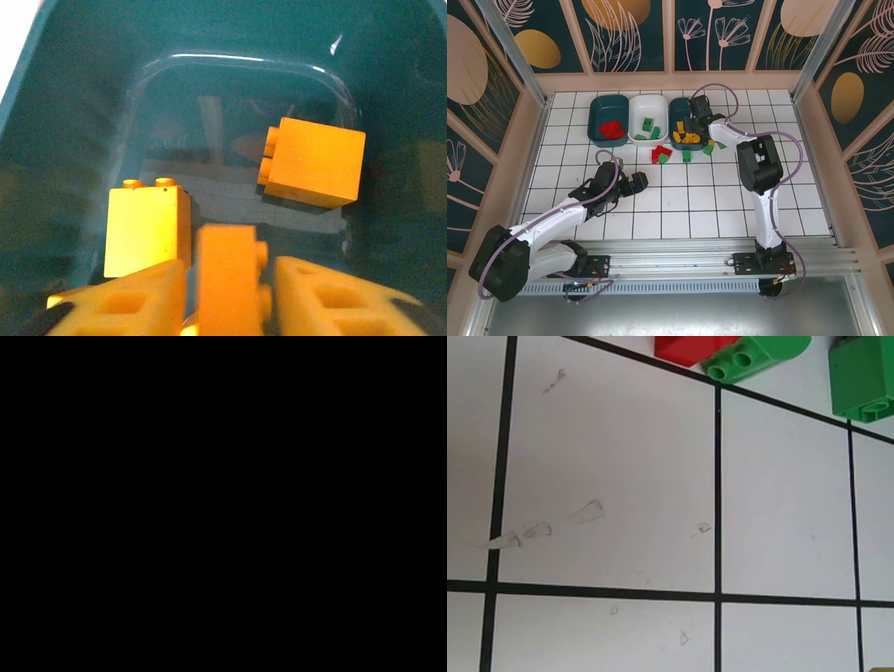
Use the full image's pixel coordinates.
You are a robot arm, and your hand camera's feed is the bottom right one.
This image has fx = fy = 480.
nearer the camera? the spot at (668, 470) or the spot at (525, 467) the spot at (525, 467)
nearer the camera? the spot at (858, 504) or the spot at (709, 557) the spot at (709, 557)
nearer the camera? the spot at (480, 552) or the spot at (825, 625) the spot at (480, 552)
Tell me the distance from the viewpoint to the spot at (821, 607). 0.251 m
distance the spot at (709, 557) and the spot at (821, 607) 0.076 m
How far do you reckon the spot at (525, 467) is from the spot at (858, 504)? 0.195 m
